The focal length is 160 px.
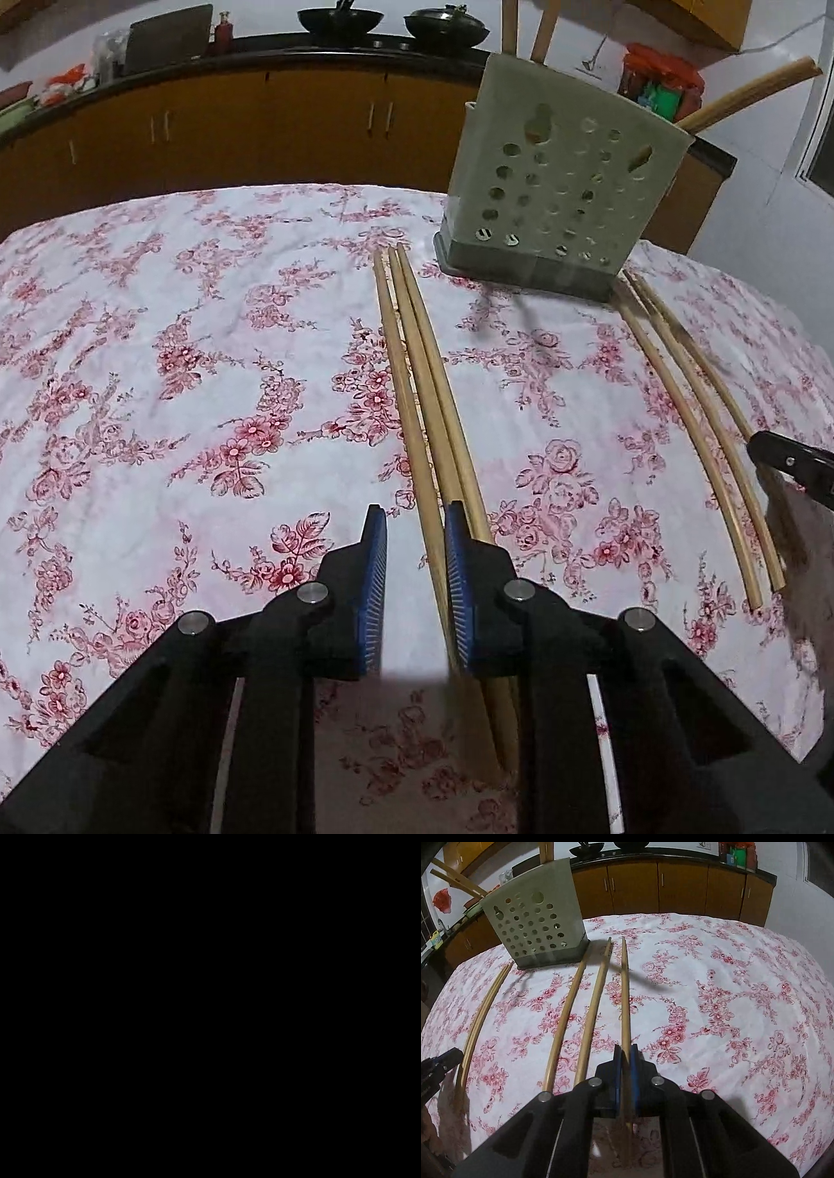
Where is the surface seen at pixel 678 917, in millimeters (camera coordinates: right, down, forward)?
(106, -191, 287)

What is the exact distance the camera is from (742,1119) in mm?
46

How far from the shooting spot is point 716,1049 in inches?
4.87

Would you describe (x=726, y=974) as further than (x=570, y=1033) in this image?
Yes

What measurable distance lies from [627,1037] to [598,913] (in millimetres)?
1379

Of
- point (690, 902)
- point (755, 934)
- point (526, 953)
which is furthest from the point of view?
point (690, 902)

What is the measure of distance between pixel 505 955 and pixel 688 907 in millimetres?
1377

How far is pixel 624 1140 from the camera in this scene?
90 millimetres

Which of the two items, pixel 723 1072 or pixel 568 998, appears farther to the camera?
pixel 568 998

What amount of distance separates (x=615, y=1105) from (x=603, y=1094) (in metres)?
0.010

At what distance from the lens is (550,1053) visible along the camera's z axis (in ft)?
0.447

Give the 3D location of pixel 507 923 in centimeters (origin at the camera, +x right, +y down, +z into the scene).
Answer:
(-16.4, -11.9, 15.4)

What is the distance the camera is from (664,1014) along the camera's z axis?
15.2cm

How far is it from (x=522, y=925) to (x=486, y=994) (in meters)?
0.140

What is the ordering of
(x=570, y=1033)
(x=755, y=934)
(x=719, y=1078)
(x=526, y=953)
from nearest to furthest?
(x=719, y=1078), (x=570, y=1033), (x=526, y=953), (x=755, y=934)

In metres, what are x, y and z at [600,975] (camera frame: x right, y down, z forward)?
(-0.033, -0.042, 0.193)

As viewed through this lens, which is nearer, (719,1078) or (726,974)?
(719,1078)

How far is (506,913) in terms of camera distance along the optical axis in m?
0.140

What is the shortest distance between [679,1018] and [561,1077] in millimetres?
119

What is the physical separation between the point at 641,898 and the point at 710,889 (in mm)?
604

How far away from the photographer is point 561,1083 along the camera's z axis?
0.120 metres

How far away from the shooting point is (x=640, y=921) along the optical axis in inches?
10.89

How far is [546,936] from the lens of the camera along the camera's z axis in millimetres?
182
